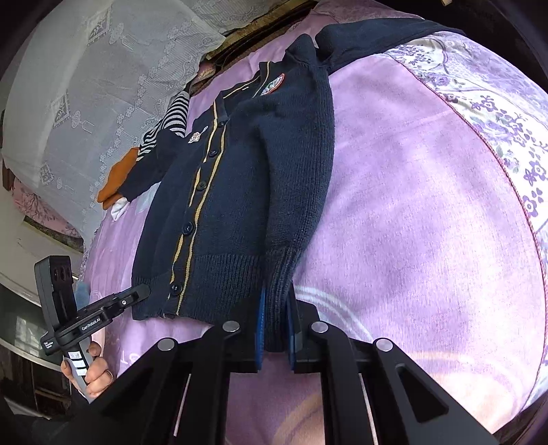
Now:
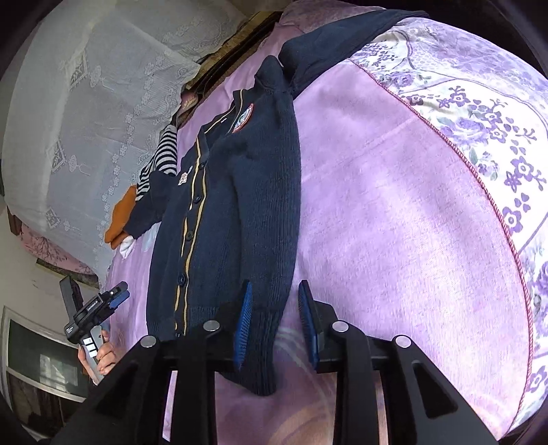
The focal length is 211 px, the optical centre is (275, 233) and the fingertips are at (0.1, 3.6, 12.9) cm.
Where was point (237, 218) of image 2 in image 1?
[263, 169]
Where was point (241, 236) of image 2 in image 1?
[269, 181]
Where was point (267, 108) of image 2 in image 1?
[300, 78]
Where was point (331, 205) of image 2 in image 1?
[372, 170]
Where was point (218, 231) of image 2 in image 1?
[238, 183]
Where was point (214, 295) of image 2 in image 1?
[230, 243]
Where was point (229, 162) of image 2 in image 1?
[255, 124]
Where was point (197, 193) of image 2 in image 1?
[213, 147]
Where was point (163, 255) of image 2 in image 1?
[163, 212]
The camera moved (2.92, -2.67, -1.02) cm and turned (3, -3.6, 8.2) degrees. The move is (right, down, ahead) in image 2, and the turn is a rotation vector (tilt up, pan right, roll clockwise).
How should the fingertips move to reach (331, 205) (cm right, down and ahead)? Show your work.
In image 1: (372, 170)
Lens distortion: too large to triangulate
Estimated depth ≈ 13.1 cm
Right of the camera = (x - centre x) * depth / focal length = (331 - 275) * 13.1 / 211 = 3.5 cm
Down from the camera = (y - centre y) * depth / focal length = (205 - 233) * 13.1 / 211 = -1.7 cm
Offset = (right, down, depth) - fingertips = (3.5, -1.7, 13.1) - (0.1, 3.6, 12.9) = (3.4, -5.3, 0.2) cm
Between the fingers? no
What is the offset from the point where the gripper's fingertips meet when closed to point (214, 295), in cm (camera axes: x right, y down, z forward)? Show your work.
In image 1: (230, 243)
Lens distortion: too large to triangulate
Estimated depth ≈ 17.1 cm
Right of the camera ≈ -5.3 cm
Down from the camera ≈ 5.3 cm
Offset = (right, down, depth) - fingertips = (-5.3, 5.3, 17.1) - (0.1, 3.6, 12.9) = (-5.4, 1.7, 4.2) cm
Between the fingers? no
